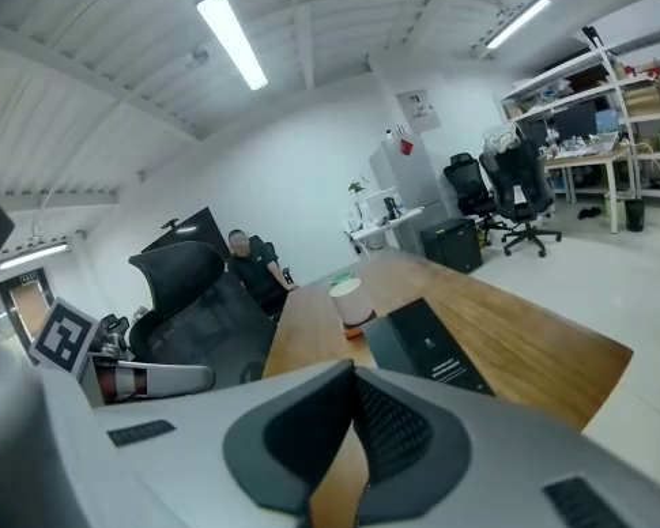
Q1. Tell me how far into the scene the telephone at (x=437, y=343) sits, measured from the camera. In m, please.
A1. 0.25 m.

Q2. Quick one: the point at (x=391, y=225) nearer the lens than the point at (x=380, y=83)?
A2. Yes.

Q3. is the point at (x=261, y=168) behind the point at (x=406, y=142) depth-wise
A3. Yes.

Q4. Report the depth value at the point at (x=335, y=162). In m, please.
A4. 2.32 m.

